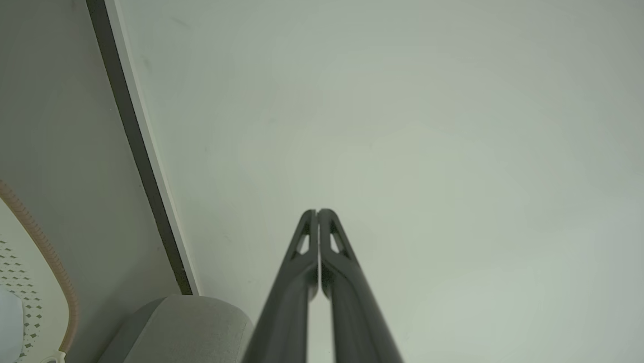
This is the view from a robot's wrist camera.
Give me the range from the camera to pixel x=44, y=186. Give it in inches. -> I'd say 18.1 inches.
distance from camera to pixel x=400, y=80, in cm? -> 61.6 centimetres.
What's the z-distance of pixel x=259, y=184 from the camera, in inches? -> Around 29.0 inches.
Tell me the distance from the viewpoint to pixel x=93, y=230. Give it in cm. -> Roughly 56.8 centimetres.
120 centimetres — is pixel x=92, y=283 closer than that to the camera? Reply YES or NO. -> YES
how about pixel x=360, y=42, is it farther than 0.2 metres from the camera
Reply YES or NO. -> YES
